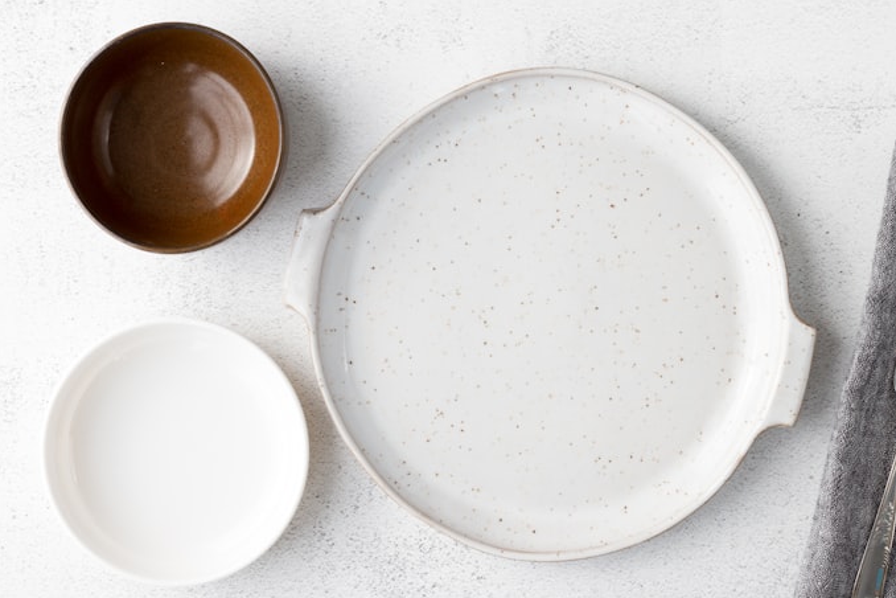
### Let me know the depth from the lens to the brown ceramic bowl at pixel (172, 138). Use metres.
Measured from the camera, the brown ceramic bowl at pixel (172, 138) is 0.749 m away.

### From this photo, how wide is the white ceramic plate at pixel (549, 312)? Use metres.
Side to side, the width of the white ceramic plate at pixel (549, 312) is about 0.258 m.

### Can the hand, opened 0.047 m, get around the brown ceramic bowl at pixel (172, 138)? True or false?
false

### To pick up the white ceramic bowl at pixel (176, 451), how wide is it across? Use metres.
The white ceramic bowl at pixel (176, 451) is approximately 0.141 m in width.

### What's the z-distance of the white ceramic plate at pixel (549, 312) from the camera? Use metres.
From the viewpoint of this photo, the white ceramic plate at pixel (549, 312) is 0.754 m away.

